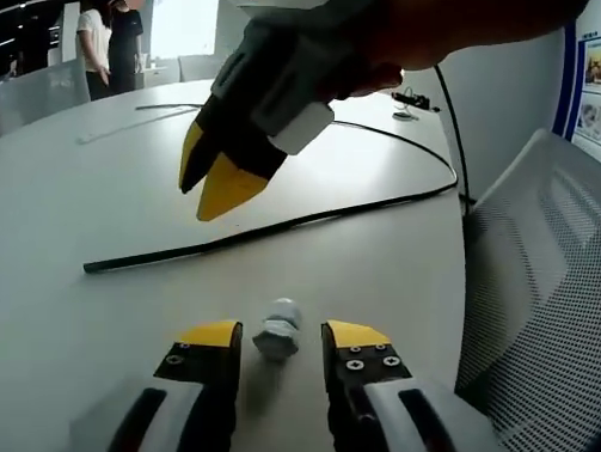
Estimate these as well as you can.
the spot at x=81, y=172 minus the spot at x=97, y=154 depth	-2 in
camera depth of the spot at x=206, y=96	27 in
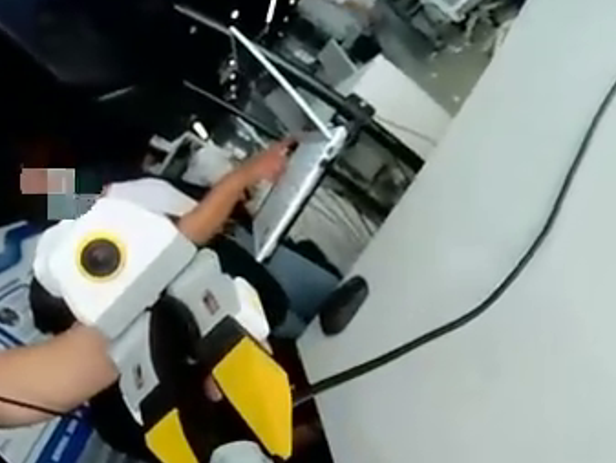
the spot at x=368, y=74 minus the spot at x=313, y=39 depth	-102 in
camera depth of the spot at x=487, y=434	10 in
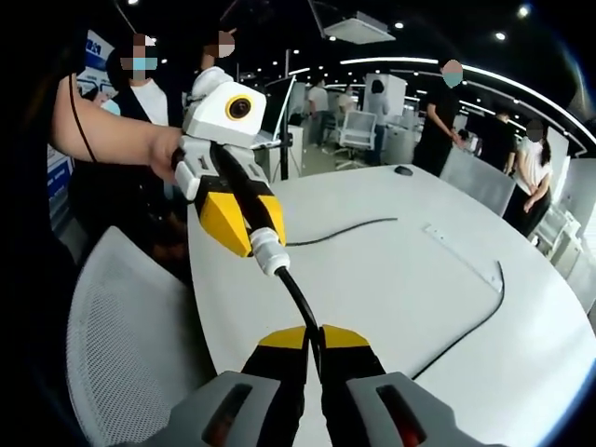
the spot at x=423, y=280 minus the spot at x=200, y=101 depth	8 in
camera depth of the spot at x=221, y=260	15 in
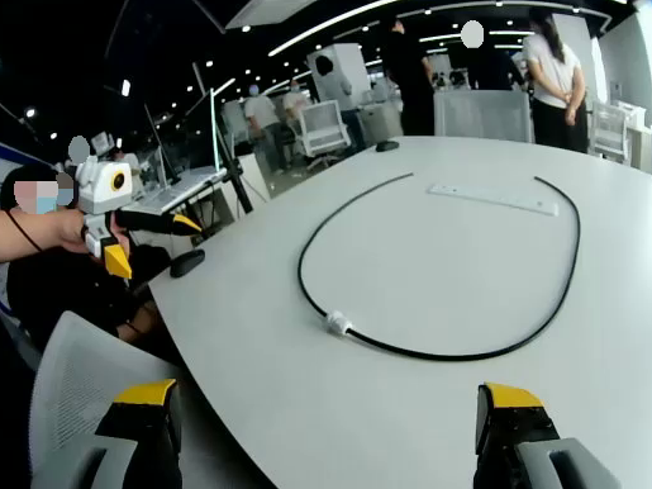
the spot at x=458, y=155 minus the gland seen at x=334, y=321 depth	18 in
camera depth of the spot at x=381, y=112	129 in
